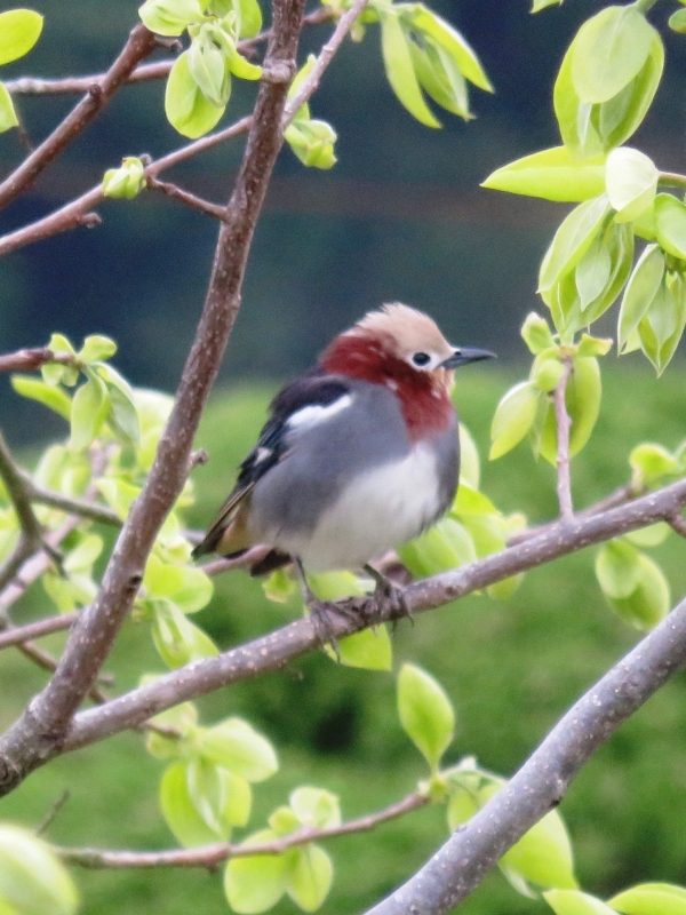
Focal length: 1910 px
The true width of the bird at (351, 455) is 71 mm.
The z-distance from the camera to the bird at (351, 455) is 663 mm.
